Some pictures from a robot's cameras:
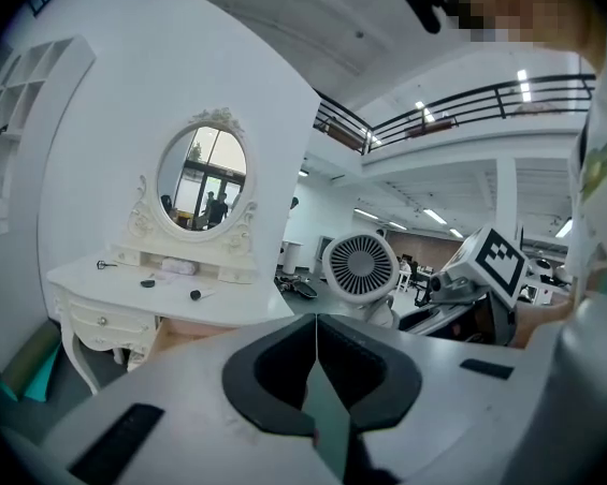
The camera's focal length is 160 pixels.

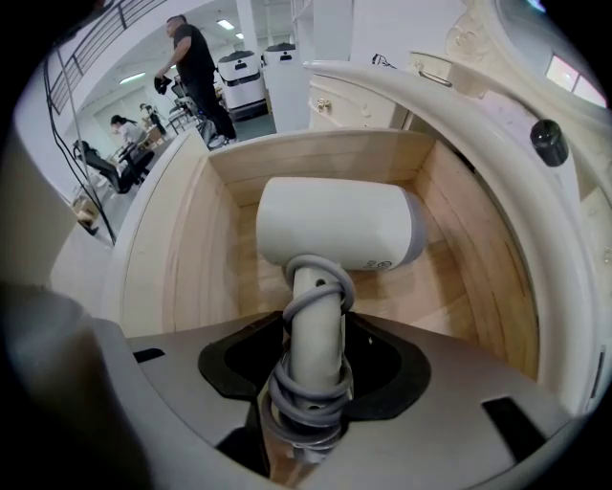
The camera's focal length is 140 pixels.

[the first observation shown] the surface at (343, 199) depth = 13.8 ft
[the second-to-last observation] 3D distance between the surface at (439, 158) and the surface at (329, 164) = 6.2 ft
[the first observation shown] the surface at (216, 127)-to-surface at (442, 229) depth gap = 12.9 ft
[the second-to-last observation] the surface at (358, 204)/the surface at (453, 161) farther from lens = the surface at (358, 204)
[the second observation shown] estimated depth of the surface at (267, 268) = 0.5 ft
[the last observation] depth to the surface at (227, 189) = 0.4 ft
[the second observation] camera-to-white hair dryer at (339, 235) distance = 0.3 ft
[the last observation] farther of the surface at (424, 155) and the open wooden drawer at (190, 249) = the surface at (424, 155)
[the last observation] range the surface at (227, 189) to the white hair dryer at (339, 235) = 0.4 ft
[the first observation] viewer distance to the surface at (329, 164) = 9.5 ft
